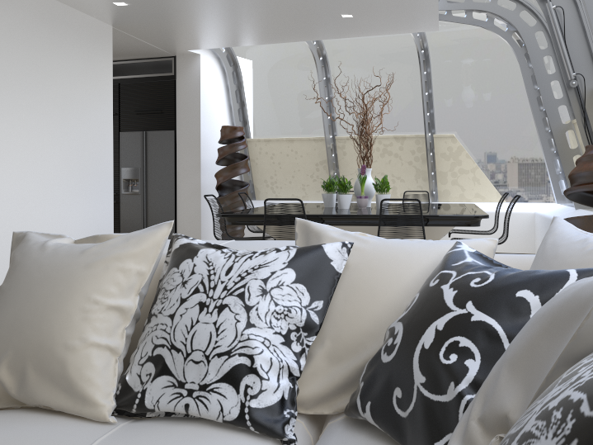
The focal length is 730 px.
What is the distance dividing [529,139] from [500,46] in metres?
1.35

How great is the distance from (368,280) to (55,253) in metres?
0.88

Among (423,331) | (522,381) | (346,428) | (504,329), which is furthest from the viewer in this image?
(346,428)

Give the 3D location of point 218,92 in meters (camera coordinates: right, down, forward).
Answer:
(-1.19, -1.97, 11.17)

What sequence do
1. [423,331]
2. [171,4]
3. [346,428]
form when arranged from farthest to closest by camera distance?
[171,4] → [346,428] → [423,331]

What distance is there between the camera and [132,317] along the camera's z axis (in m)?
2.01

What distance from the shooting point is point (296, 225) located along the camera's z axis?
7.25 ft

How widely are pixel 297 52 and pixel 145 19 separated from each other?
305cm

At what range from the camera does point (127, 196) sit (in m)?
11.4

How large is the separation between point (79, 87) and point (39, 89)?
814 mm

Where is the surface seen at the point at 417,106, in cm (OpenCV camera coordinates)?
(176, -169, 1049)

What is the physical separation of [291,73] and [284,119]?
0.73 m

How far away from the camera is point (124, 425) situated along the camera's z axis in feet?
6.10

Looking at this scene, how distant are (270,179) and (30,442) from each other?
1019cm

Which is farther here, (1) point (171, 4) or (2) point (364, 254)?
(1) point (171, 4)

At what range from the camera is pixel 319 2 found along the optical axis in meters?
7.45

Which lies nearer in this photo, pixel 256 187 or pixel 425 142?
pixel 425 142

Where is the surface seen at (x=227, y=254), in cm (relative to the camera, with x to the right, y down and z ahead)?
(-19, 9, 201)

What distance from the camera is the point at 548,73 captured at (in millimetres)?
8942

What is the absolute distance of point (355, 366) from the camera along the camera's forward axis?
74.1 inches

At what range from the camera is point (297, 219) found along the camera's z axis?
222cm

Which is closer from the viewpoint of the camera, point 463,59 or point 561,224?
point 561,224

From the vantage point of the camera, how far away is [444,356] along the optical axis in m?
1.52
